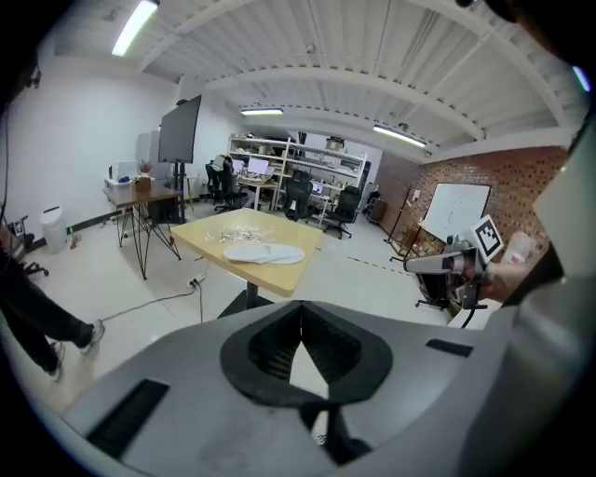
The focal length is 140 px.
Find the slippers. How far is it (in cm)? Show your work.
Pixel: (264, 252)
Opposite edges: (223, 253), (304, 253)
Apparent size = 304 − 223 = 81 px
Physical size ≈ 30.4 cm
Depth = focal length × physical size / apparent size = 140 × 30.4 / 81 = 52.5 cm
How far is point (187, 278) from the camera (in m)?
1.118
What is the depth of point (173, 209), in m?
1.734
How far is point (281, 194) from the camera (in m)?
3.934
